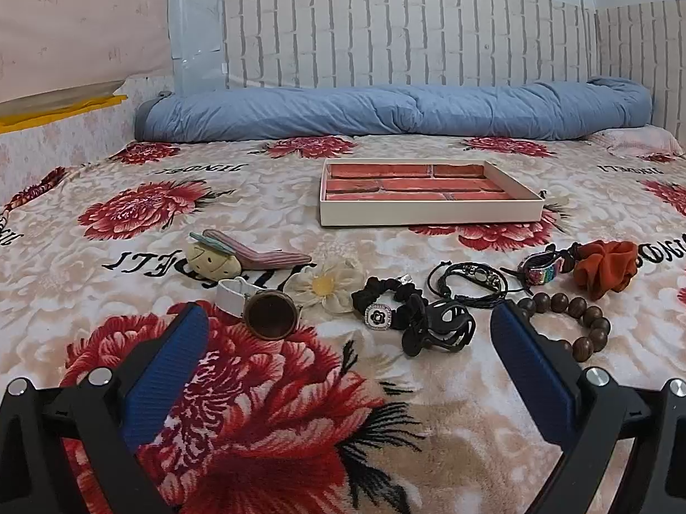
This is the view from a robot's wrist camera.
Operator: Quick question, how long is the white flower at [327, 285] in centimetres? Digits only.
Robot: 6.3
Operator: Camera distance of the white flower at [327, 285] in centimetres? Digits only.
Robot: 30.6
